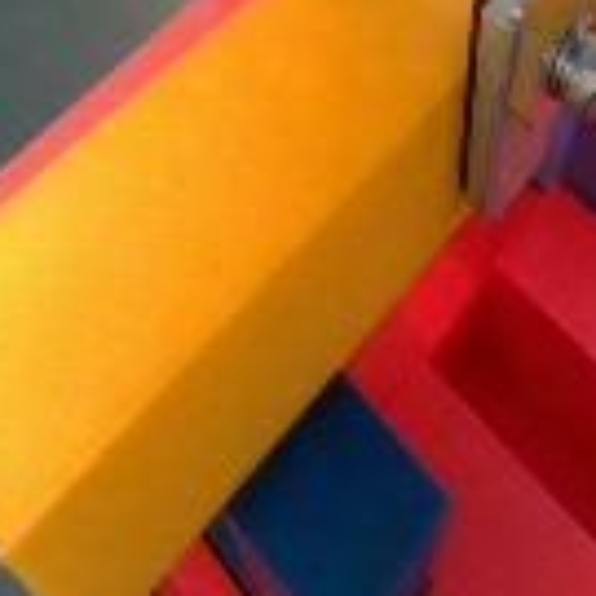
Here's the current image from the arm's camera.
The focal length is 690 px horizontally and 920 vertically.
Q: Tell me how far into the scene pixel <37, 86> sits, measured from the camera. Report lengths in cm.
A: From where the picture was taken, pixel <37, 86> is about 32.0 cm away.
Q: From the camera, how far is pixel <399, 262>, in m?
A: From the viewpoint of this photo, pixel <399, 262> is 0.126 m away.
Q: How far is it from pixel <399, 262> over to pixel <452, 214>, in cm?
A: Taking depth into account, pixel <399, 262> and pixel <452, 214> are 1.6 cm apart.
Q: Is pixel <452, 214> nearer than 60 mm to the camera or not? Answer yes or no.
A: no
